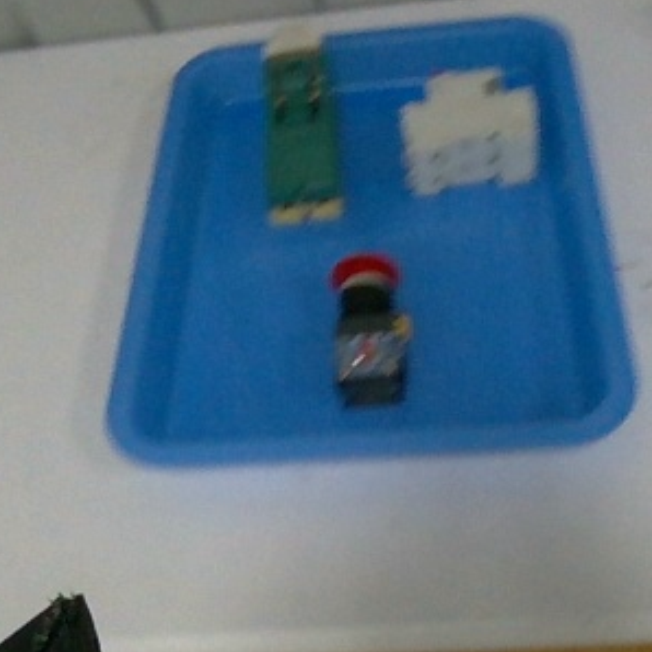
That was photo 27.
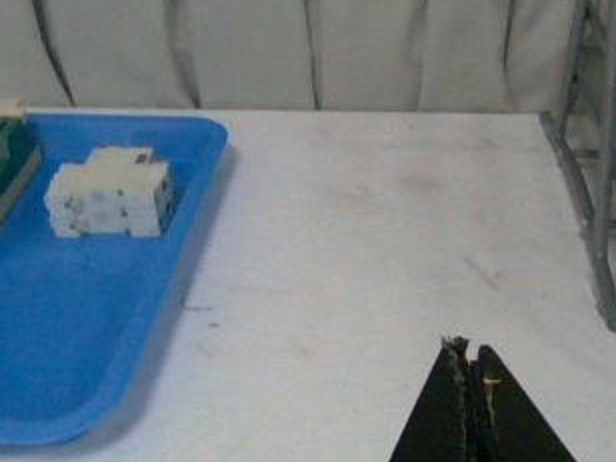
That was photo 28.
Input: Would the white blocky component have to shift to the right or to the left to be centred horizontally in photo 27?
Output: Left.
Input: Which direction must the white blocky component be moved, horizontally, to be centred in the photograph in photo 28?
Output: Right.
